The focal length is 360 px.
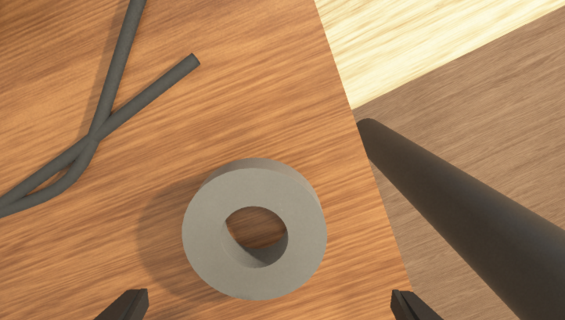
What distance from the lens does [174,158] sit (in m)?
0.18

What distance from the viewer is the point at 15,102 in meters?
0.17

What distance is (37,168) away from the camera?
0.18 m

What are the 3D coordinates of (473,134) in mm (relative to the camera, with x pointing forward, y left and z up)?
(1049, -542, 73)

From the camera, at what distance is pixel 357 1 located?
0.530 feet

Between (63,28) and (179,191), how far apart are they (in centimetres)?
9.1

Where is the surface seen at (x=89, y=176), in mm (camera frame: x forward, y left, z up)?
(179, 98, -8)

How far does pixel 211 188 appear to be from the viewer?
161mm

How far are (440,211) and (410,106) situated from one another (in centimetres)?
61.6

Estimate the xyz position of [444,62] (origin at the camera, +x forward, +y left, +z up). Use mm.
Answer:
(169, -74, 45)

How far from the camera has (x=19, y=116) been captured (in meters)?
0.17

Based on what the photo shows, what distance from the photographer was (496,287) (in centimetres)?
35.1

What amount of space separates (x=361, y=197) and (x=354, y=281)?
0.05m

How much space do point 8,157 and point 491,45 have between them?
1110mm

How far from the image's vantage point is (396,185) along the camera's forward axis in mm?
656

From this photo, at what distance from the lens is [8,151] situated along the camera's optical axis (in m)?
0.18

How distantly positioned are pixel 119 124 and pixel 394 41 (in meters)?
0.13
